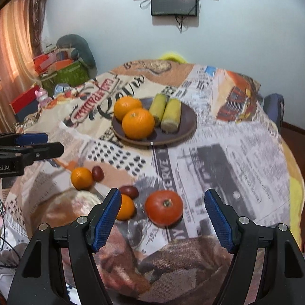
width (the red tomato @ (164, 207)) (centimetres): 4.9
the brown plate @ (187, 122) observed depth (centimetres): 31.6
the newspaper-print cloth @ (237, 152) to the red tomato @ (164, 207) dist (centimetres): 19.6
